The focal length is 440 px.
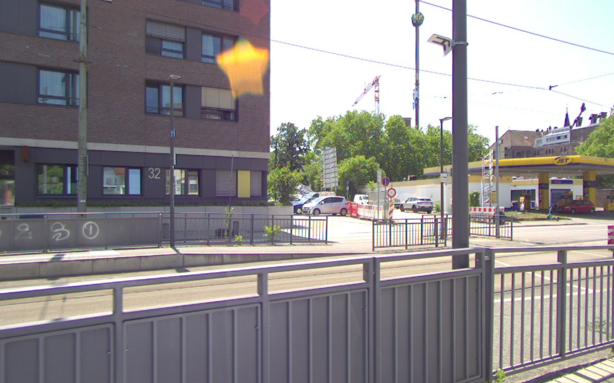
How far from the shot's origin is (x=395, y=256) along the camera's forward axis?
1189cm

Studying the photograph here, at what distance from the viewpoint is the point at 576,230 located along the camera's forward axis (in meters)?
20.8

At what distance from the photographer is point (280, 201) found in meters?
24.4

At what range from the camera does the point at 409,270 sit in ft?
31.1

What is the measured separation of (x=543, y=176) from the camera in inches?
2380

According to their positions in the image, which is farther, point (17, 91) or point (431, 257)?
point (17, 91)

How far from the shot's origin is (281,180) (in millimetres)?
25247

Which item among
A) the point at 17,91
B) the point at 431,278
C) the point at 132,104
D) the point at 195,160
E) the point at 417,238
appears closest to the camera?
the point at 431,278

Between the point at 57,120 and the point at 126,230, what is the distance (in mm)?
10546

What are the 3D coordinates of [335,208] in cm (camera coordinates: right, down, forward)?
(236, 139, 3661)

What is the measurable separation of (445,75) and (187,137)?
20489mm

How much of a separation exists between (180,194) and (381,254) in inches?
518

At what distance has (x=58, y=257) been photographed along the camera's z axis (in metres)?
8.90

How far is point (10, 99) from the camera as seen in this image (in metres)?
18.1

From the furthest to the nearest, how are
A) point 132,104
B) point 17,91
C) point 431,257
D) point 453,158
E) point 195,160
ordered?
1. point 195,160
2. point 132,104
3. point 17,91
4. point 431,257
5. point 453,158

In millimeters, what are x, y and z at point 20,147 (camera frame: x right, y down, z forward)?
(-12091, -1782, 17820)

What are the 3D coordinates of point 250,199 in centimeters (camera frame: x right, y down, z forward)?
(-299, 42, 2291)

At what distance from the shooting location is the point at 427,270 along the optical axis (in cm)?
956

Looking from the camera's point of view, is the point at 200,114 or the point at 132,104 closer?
the point at 132,104

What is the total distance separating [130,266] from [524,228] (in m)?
18.6

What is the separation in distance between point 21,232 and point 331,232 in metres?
12.1

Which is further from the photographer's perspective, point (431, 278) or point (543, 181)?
point (543, 181)

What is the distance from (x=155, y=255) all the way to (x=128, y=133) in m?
12.6
